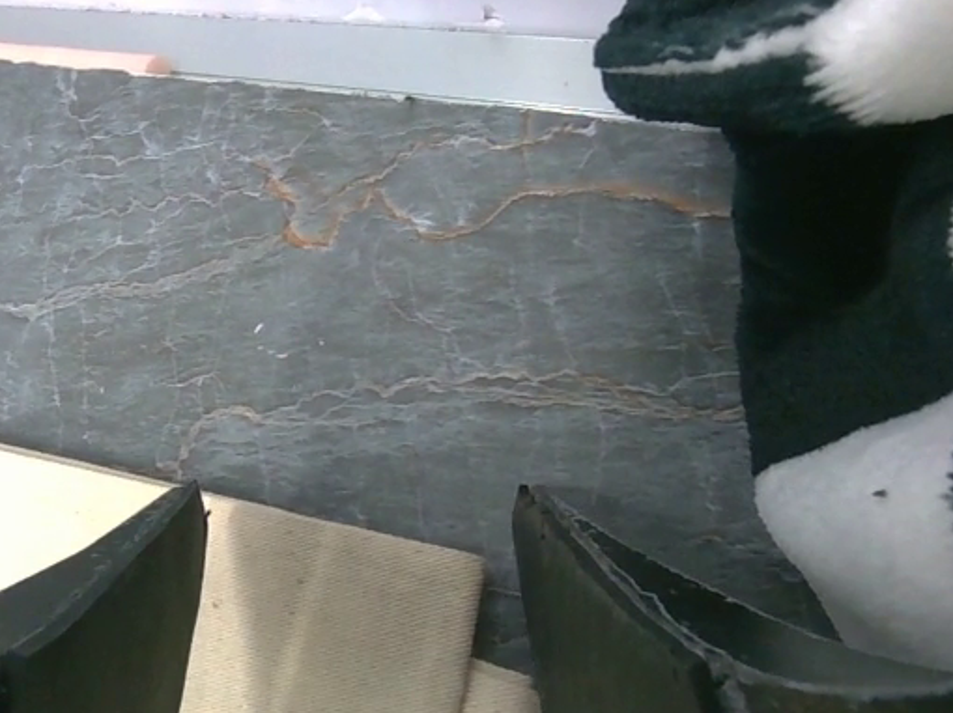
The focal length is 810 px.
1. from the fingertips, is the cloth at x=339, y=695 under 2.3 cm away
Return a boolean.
false
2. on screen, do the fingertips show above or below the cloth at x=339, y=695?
above
